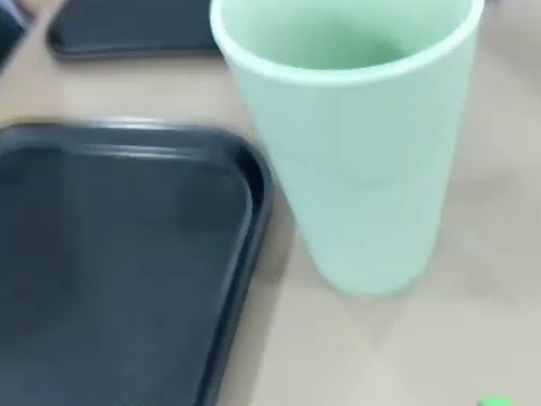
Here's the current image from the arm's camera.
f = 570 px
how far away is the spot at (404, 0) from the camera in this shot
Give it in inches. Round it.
9
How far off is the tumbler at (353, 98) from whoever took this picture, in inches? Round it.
6
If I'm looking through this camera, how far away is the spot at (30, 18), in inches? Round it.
22
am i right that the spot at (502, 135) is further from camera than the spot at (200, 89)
no
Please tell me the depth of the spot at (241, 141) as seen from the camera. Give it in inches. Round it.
14
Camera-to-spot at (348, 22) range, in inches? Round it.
9
